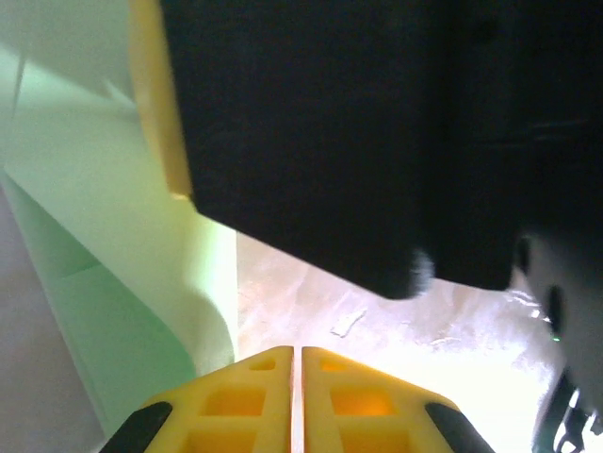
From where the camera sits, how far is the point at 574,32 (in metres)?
0.037

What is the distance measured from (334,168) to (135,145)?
0.059 metres

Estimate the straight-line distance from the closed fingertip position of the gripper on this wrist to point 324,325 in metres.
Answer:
0.035

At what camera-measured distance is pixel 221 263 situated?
0.102 metres

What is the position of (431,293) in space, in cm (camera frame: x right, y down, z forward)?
(6.2, 2.9, 16.7)

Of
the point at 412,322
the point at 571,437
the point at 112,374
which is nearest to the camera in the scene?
the point at 112,374

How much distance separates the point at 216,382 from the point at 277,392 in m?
0.012

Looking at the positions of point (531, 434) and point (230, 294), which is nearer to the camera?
point (230, 294)

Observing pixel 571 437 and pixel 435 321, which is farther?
pixel 571 437

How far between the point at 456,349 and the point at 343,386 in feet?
0.456

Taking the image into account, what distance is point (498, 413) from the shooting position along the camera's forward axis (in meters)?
0.225

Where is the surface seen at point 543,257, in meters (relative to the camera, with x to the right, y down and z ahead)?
(0.032, 0.004, 0.048)

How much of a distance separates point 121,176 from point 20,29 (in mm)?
33

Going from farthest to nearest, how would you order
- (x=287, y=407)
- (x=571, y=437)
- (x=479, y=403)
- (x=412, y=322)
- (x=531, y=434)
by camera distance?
1. (x=571, y=437)
2. (x=531, y=434)
3. (x=479, y=403)
4. (x=412, y=322)
5. (x=287, y=407)

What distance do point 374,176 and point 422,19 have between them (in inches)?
0.66

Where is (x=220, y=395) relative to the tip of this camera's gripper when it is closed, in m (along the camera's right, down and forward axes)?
(-0.015, -0.002, -0.023)

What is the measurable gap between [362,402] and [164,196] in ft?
0.211

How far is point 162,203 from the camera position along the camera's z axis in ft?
0.297

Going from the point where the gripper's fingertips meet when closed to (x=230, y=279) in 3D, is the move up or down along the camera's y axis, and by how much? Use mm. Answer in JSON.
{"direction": "up", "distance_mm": 20}

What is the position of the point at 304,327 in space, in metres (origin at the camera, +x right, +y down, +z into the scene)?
(0.003, 0.032, 0.122)

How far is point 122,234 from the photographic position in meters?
0.086

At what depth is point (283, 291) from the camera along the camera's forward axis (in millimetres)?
116

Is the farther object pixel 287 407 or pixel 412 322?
pixel 412 322

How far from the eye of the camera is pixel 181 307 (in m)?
0.095

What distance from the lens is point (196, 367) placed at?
0.098 meters

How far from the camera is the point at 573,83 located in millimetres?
38

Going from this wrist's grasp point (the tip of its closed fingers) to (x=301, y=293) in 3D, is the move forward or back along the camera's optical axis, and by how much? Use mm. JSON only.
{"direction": "forward", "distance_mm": 27}
